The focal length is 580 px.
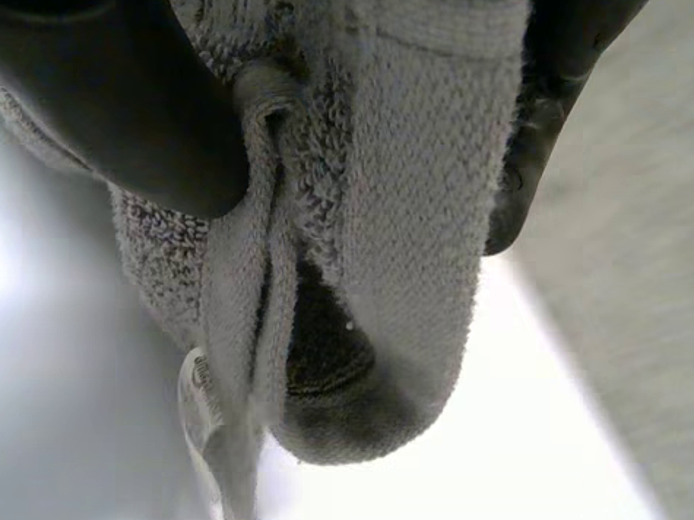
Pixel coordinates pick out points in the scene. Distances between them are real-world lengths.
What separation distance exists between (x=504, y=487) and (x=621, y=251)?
262mm

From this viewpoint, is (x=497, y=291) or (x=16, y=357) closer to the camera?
(x=16, y=357)

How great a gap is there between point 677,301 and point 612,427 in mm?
130

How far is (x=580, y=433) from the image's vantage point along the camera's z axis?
0.51 meters

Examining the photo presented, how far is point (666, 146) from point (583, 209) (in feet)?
0.27

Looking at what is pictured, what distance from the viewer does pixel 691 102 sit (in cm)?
49.5

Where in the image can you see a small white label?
[203, 425]

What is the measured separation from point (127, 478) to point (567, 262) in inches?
18.36

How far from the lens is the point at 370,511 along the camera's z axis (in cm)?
28.0

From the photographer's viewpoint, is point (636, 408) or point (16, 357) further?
point (636, 408)

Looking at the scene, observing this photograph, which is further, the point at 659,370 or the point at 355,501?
the point at 659,370

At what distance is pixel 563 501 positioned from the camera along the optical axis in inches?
16.87

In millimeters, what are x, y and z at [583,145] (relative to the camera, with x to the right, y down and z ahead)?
(215, -105, 544)

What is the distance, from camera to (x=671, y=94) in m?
0.50

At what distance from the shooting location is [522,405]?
0.46 metres

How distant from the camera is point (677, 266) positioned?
51.2 cm

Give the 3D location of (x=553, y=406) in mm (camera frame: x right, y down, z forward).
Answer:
(170, 122, 493)

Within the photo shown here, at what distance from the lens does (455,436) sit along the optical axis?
36.5cm
